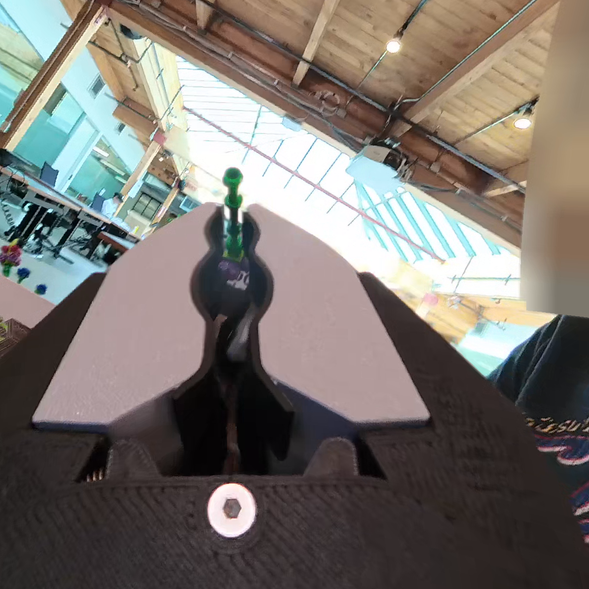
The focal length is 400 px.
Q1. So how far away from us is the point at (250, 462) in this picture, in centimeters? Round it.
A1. 27 cm

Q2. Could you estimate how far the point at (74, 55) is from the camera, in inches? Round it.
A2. 152 in

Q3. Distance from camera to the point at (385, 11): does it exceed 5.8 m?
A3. nope

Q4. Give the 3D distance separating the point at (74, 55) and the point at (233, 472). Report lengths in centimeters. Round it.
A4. 521 cm

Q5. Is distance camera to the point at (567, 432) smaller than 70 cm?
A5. yep

